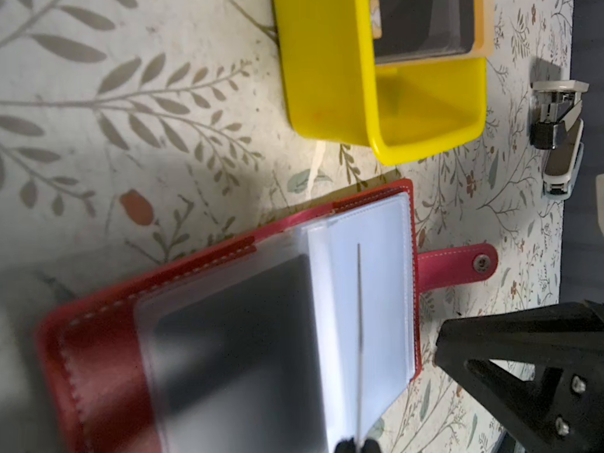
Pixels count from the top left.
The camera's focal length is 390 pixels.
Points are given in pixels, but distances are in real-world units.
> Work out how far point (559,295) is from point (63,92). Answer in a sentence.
The distance from point (559,295) to point (63,92) is 722 mm.
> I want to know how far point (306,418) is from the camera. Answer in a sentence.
The distance between the lens and point (306,418) is 138 mm.
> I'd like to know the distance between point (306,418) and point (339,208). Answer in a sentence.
The 3D distance between point (306,418) and point (339,208) comes to 73 mm.
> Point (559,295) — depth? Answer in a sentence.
The camera sees point (559,295) at a depth of 609 mm.
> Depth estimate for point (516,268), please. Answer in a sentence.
The distance between the camera and point (516,268) comes out to 369 mm.
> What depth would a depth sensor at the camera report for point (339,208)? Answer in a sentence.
Point (339,208) appears at a camera distance of 154 mm.
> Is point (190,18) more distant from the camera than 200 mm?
No
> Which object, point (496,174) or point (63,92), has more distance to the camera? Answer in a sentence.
From the camera's viewpoint, the farther of point (496,174) and point (63,92) is point (496,174).
